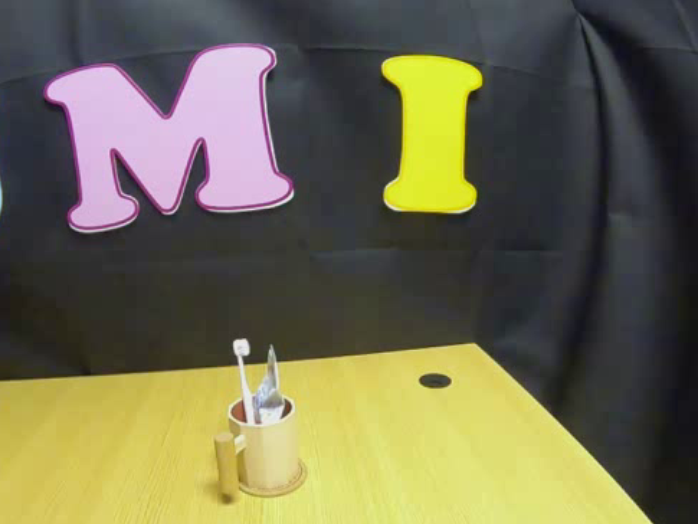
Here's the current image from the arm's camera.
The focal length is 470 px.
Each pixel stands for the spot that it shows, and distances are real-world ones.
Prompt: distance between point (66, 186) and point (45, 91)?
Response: 7.3 inches

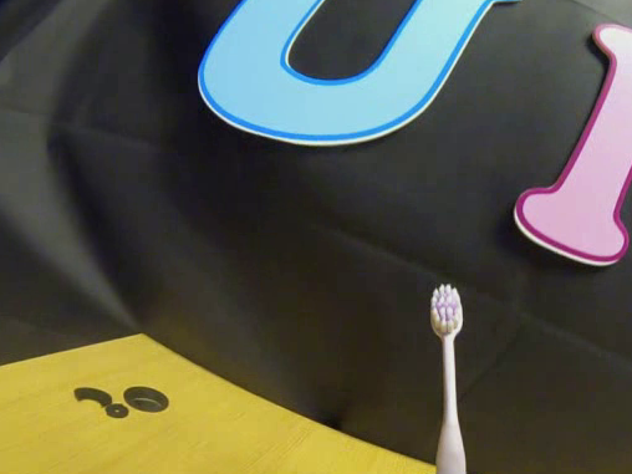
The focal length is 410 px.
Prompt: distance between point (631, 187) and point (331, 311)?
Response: 13.4 inches

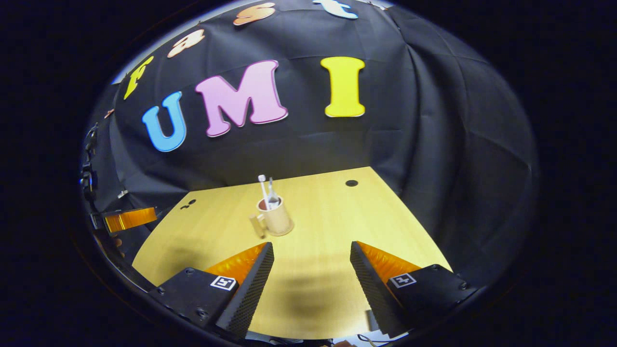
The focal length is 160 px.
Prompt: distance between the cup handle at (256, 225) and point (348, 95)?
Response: 23.9 inches

